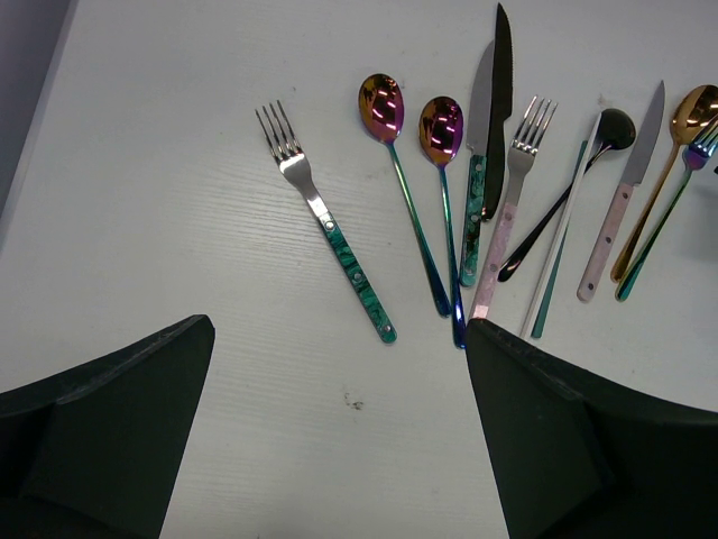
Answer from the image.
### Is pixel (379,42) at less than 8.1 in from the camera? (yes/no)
No.

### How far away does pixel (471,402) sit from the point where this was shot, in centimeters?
Close to 34.2 cm.

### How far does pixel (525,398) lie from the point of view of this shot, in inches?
Maybe 3.9 in.

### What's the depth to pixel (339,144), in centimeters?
36.6 cm or so.

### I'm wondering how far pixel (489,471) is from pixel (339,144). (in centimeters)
approx 28.7 cm

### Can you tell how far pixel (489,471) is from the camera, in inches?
That's 13.2 in.

